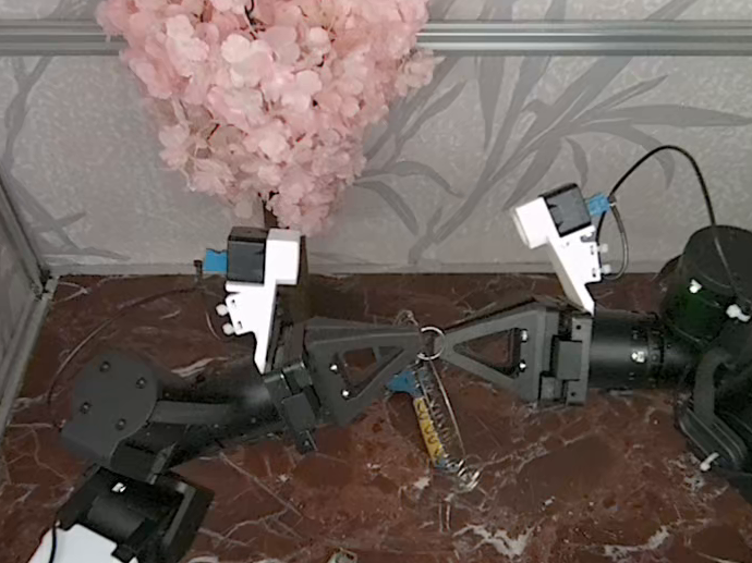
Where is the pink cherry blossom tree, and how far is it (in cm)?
(268, 15), 76.3 cm
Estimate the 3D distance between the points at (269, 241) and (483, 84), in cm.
62.4
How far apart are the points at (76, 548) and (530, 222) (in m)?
0.37
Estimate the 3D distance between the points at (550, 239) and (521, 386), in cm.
10.3
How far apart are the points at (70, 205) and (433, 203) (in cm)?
53.3
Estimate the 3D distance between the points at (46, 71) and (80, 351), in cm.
37.6
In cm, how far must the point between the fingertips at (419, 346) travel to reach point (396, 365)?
2.0
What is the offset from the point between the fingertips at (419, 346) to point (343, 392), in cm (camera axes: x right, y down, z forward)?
-5.2, 3.2, -0.1
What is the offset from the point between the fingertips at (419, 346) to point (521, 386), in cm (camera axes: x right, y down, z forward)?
7.0, 2.7, -0.8
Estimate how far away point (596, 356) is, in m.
0.55
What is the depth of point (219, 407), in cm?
54.4
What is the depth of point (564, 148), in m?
1.12
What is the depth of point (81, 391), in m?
0.49
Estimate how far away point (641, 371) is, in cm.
55.4
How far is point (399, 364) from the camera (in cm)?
55.5
